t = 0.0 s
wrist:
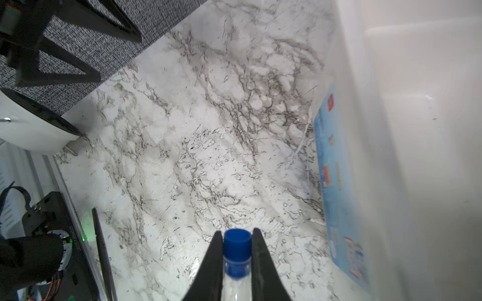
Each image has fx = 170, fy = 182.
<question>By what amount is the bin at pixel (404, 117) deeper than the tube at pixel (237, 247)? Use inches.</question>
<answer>7.2</answer>
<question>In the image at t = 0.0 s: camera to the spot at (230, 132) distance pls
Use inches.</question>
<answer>12.0</answer>
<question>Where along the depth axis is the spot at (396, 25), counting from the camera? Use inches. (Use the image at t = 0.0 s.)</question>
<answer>7.2</answer>
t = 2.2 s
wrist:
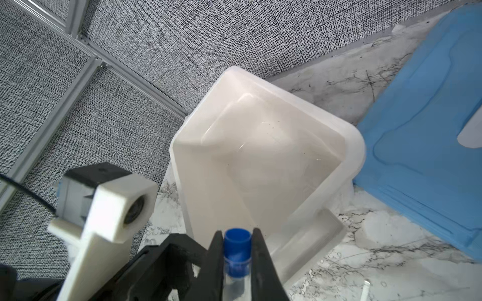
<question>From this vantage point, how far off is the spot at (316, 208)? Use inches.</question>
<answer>6.0</answer>
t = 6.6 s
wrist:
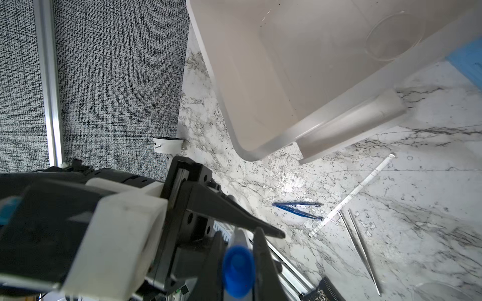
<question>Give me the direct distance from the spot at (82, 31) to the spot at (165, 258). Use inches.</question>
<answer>27.6</answer>
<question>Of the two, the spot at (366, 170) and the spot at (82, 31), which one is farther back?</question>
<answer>spot at (82, 31)</answer>
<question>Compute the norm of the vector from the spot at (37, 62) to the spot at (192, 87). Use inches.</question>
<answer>17.1</answer>
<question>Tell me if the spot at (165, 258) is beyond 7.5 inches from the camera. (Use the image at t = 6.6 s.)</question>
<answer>no</answer>
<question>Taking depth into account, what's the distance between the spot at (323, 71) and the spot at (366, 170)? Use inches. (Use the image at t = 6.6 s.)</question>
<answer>6.7</answer>
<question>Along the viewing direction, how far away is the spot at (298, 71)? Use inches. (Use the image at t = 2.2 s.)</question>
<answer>18.8</answer>
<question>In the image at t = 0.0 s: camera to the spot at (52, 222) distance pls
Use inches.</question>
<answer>11.3</answer>
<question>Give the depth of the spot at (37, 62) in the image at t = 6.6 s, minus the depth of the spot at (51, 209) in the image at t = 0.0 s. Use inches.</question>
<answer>7.1</answer>
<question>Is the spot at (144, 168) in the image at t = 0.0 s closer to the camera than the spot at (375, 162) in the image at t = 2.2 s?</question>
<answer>no</answer>
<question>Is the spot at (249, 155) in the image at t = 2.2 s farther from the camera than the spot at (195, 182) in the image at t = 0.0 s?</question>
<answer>yes</answer>
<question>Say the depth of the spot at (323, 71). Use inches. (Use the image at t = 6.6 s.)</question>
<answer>11.8</answer>
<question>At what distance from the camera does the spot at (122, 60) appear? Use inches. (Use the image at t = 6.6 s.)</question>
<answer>23.9</answer>
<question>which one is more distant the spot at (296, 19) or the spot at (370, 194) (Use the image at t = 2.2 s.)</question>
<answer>spot at (296, 19)</answer>
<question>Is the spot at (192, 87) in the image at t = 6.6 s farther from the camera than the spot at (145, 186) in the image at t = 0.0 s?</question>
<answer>yes</answer>
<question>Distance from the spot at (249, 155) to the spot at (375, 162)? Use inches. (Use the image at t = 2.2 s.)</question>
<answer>10.4</answer>
